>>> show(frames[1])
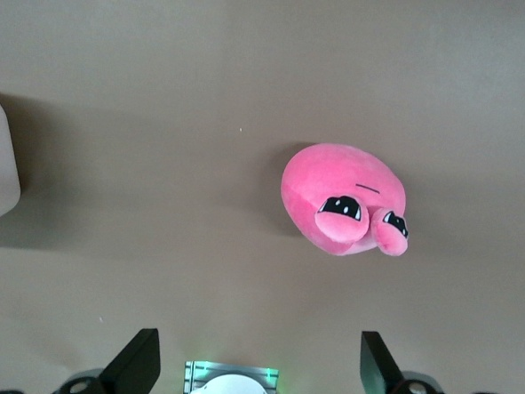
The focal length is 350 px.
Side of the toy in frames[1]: right.
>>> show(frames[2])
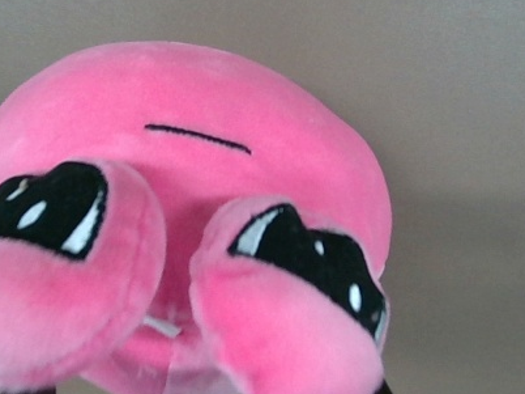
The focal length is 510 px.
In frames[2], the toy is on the left.
